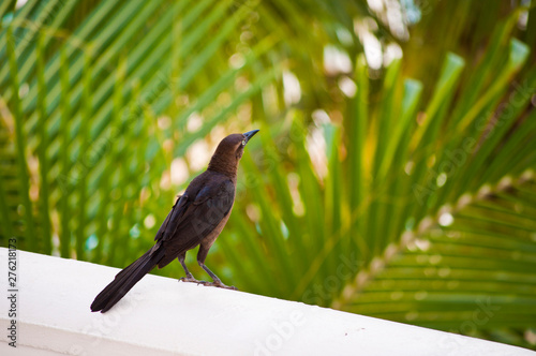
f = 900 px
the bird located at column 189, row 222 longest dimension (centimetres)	30.0
